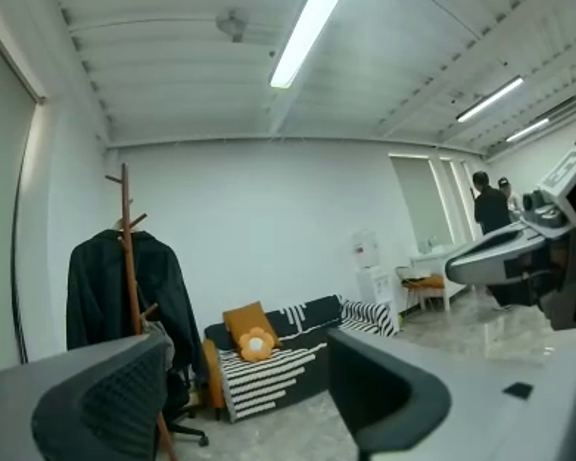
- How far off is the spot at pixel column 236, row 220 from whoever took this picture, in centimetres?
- Depth: 250.9 cm.
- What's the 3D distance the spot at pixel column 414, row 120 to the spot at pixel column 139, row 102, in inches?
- It comes to 166.1 in.
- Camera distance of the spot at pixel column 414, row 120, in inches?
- Depth: 138.4 in.
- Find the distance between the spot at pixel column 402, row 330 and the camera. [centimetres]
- Its depth is about 263.1 cm.
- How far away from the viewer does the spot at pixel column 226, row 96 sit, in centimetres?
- Roughly 213.3 cm.
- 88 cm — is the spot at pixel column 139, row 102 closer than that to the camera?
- no
